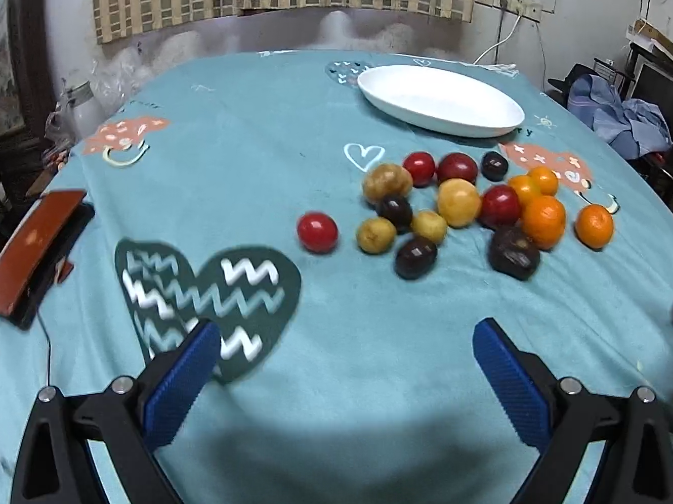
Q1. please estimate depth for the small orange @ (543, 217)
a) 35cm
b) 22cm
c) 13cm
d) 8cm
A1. b

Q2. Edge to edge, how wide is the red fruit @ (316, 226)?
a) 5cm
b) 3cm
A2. b

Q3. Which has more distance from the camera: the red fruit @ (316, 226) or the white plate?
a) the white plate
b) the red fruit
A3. a

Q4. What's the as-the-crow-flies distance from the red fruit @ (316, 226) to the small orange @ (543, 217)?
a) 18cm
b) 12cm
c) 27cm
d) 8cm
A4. a

